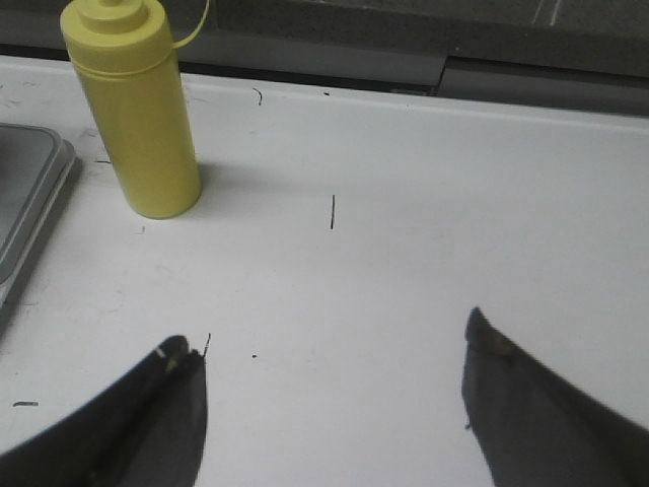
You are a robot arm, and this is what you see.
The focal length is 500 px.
<question>what is distance of the bottle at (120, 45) to the camera</question>
<answer>28.3 centimetres</answer>
<question>What planar move lines the claw up with the bottle, no forward motion?</question>
<answer>left: 11.8 centimetres, up: 7.0 centimetres</answer>
